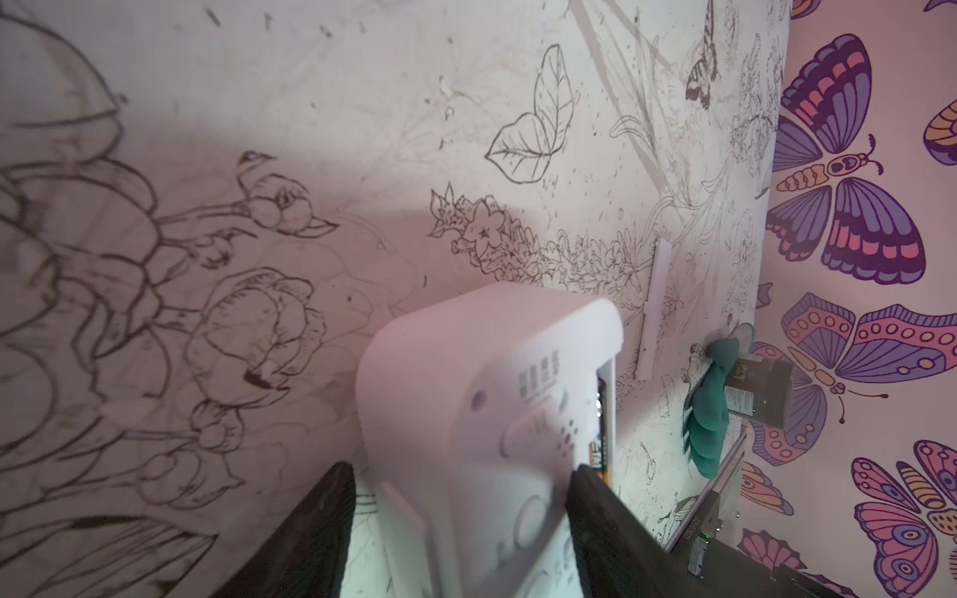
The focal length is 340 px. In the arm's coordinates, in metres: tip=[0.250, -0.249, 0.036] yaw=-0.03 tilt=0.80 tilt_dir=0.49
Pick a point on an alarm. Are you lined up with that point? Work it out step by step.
Alarm: at (466, 388)
Where the gripper would land, going straight down: (462, 483)
Offset right in the image ≈ -0.016 m
Offset up in the image ≈ 0.036 m
Image right, in the arm's axes = (cos(yaw), sin(yaw)) = (cos(-0.03), sin(-0.03)) = (1.000, -0.030)
Image up, in the arm's axes = (-sin(yaw), cos(yaw)) = (0.030, 1.000)
Move = offset right × image right + offset up × image up = -0.016 × (1.000, -0.030) + 0.036 × (0.030, 1.000) = (-0.015, 0.036) m
New position = tip + move = (0.250, -0.249) + (-0.015, 0.036) = (0.235, -0.213) m
Distance to move = √((-0.015)² + 0.036²) = 0.039 m
Lined up (within 0.02 m)? 0.039 ≥ 0.02, so no
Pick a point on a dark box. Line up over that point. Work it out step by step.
Dark box: at (761, 388)
Where the gripper would land, going straight down: (462, 483)
Offset right in the image ≈ 0.409 m
Offset up in the image ≈ -0.073 m, ignoring height (the point only appears above the landing spot because of the viewpoint)
Image right, in the arm's axes = (cos(yaw), sin(yaw)) = (cos(-0.03), sin(-0.03)) = (1.000, -0.030)
Image up, in the arm's axes = (-sin(yaw), cos(yaw)) = (0.030, 1.000)
Move = offset right × image right + offset up × image up = 0.409 × (1.000, -0.030) + (-0.073) × (0.030, 1.000) = (0.407, -0.085) m
New position = tip + move = (0.250, -0.249) + (0.407, -0.085) = (0.657, -0.334) m
Distance to move = √(0.407² + (-0.085)²) = 0.416 m
Already lined up (within 0.02 m)? 0.416 ≥ 0.02, so no
